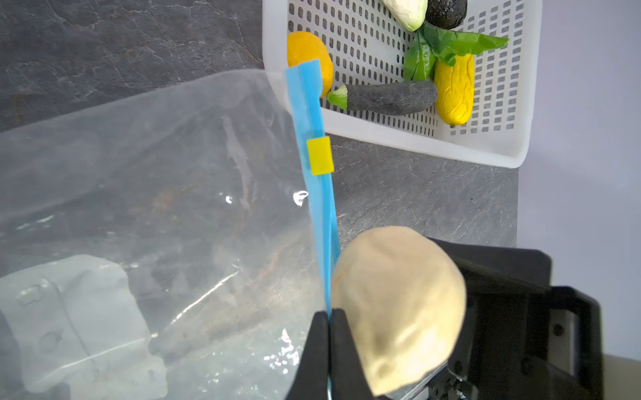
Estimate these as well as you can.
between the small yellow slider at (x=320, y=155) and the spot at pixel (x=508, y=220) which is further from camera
Farther: the spot at pixel (x=508, y=220)
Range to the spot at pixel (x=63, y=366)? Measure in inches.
About 6.5 in.
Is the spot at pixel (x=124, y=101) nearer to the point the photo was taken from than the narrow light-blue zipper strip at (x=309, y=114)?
no
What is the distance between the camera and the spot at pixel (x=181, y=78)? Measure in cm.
I'd say 19.0 cm.
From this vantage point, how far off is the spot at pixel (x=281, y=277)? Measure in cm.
24.6 cm.
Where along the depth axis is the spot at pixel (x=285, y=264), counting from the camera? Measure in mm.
I'd say 246 mm.
